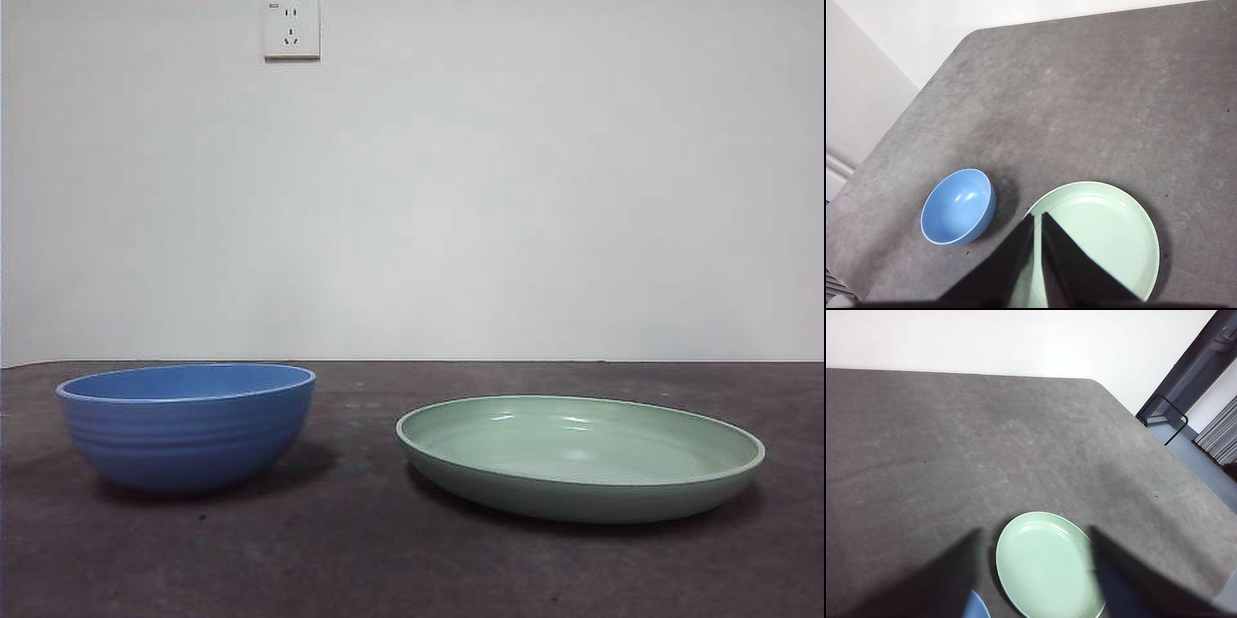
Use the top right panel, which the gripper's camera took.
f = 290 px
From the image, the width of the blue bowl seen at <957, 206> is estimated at 13.2 centimetres.
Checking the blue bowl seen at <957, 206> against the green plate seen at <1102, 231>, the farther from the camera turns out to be the blue bowl.
